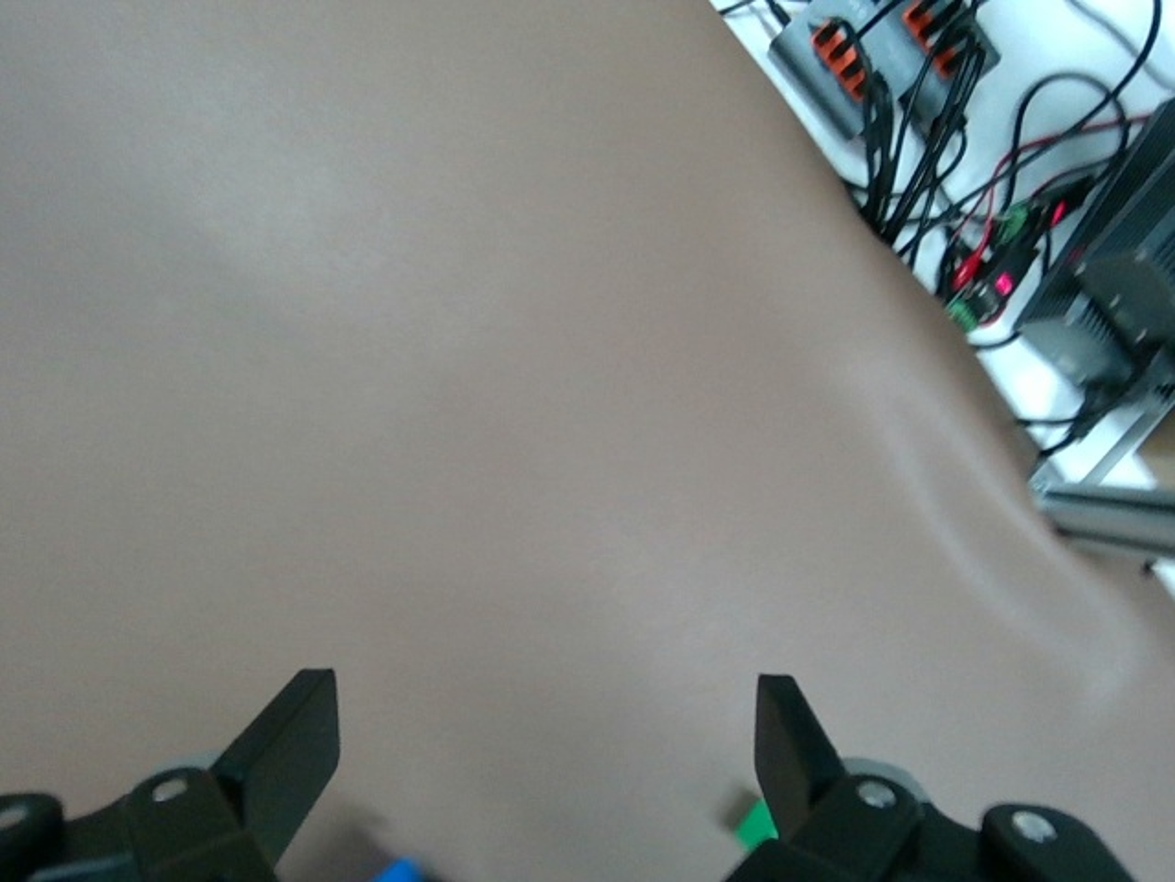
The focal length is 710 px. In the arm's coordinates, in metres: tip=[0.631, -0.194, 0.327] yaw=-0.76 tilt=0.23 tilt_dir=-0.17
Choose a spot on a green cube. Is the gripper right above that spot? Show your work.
Green cube: at (749, 820)
Spot straight below the gripper: (488, 560)
Offset right in the picture ≈ 0.191 m
Offset up in the picture ≈ -0.206 m
Picture right, in the arm's axes = (cos(yaw), sin(yaw)) = (cos(-0.76), sin(-0.76)) = (0.725, -0.689)
Picture up, in the arm's axes = (-sin(yaw), cos(yaw)) = (0.689, 0.725)
Move = offset right × picture right + offset up × picture up = 0.191 × (0.725, -0.689) + (-0.206) × (0.689, 0.725) = (-0.003, -0.281) m
Target = tip + move = (0.631, -0.194) + (-0.003, -0.281) = (0.628, -0.475) m
Distance to move = √((-0.003)² + (-0.281)²) = 0.281 m
Lined up (within 0.02 m)? 0.281 ≥ 0.02, so no
